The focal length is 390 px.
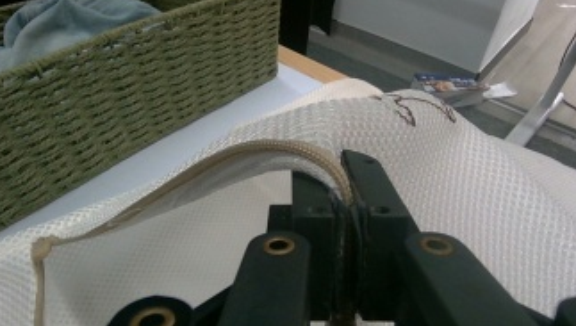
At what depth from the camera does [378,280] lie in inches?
3.15

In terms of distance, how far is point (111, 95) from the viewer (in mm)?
323

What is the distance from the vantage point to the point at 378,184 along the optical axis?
0.303ft

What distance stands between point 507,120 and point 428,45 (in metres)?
0.447

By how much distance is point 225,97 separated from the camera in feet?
1.383

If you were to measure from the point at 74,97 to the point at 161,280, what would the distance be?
6.21 inches

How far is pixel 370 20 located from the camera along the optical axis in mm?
1733

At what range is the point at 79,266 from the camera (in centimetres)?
26.4

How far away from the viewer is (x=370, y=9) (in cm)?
170.3

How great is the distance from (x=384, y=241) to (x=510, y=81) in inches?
72.12

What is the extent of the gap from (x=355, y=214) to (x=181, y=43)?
0.306 meters

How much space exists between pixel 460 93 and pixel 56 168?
144.0 cm

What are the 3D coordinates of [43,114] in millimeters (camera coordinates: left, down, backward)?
(180, -36, -289)

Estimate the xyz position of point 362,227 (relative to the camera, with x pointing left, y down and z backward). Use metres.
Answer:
(-0.016, 0.013, -0.081)

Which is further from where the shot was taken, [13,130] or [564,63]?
[564,63]

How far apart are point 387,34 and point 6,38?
5.206ft

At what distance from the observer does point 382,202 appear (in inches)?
3.29

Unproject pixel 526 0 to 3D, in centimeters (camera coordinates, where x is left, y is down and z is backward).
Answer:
(-103.9, -70.5, -164.1)

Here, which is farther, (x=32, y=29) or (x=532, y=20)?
(x=532, y=20)

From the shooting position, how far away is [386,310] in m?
0.081

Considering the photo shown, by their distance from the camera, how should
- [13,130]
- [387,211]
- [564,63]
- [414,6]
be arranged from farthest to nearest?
1. [414,6]
2. [564,63]
3. [13,130]
4. [387,211]

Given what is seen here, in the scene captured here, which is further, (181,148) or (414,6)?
(414,6)

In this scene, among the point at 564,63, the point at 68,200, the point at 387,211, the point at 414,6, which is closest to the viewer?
the point at 387,211
